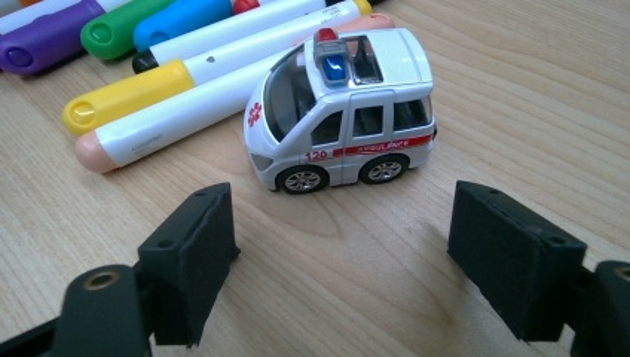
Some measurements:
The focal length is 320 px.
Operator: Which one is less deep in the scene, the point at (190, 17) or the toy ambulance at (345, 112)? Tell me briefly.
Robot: The toy ambulance at (345, 112).
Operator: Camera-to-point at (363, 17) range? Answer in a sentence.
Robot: The camera is 5.7 in from the point at (363, 17).
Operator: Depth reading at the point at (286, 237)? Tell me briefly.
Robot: 4.3 in or so.
